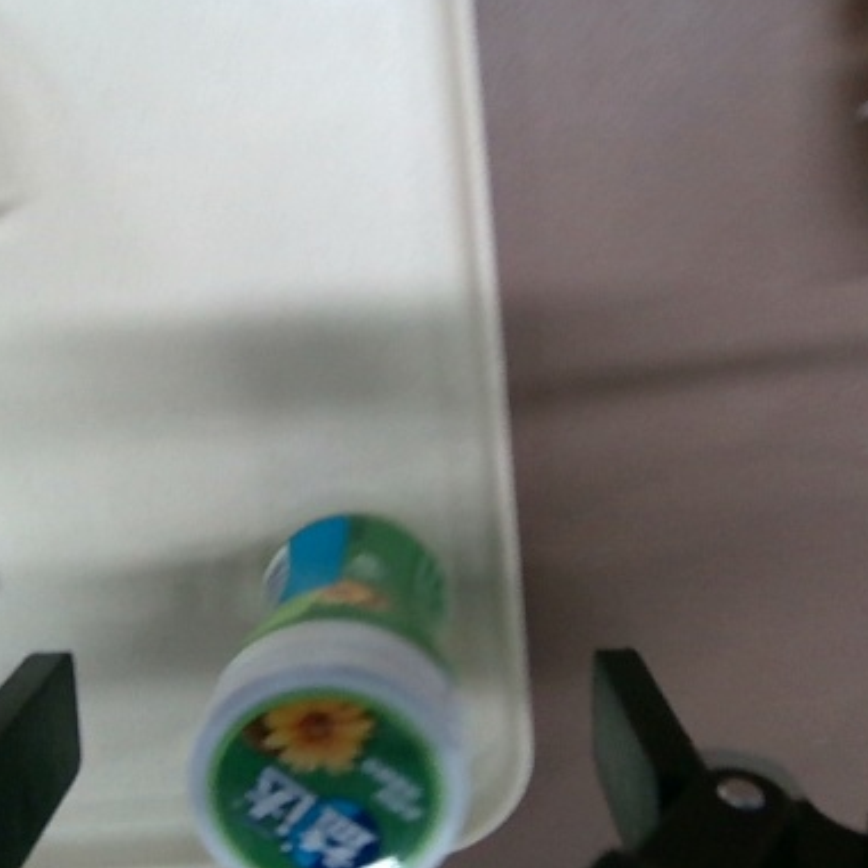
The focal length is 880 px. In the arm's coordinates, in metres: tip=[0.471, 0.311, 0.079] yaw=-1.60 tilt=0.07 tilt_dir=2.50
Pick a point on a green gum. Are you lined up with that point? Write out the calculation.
Green gum: pixel (327, 736)
Where the gripper would land: (377, 492)
Error right in the picture ≈ -0.004 m
Error up in the picture ≈ -0.020 m
Picture right, in the arm's axes = (cos(yaw), sin(yaw)) = (cos(-1.60), sin(-1.60)) = (-0.029, -1.000)
Picture up, in the arm's axes = (-sin(yaw), cos(yaw)) = (1.000, -0.029)
Move = error right × picture right + error up × picture up = -0.004 × (-0.029, -1.000) + (-0.020) × (1.000, -0.029) = (-0.020, 0.005) m
Goal = tip + move = (0.471, 0.311) + (-0.020, 0.005) = (0.451, 0.316) m
Distance to move = √((-0.020)² + 0.005²) = 0.021 m
Lined up (within 0.02 m)? 0.021 ≥ 0.02, so no
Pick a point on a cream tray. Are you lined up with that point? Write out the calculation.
Cream tray: pixel (231, 151)
Where the gripper would land: (377, 492)
Error right in the picture ≈ -0.035 m
Error up in the picture ≈ 0.092 m
Picture right, in the arm's axes = (cos(yaw), sin(yaw)) = (cos(-1.60), sin(-1.60)) = (-0.029, -1.000)
Picture up, in the arm's axes = (-sin(yaw), cos(yaw)) = (1.000, -0.029)
Move = error right × picture right + error up × picture up = -0.035 × (-0.029, -1.000) + 0.092 × (1.000, -0.029) = (0.093, 0.032) m
Goal = tip + move = (0.471, 0.311) + (0.093, 0.032) = (0.564, 0.343) m
Distance to move = √(0.093² + 0.032²) = 0.098 m
Lined up (within 0.02 m)? 0.098 ≥ 0.02, so no
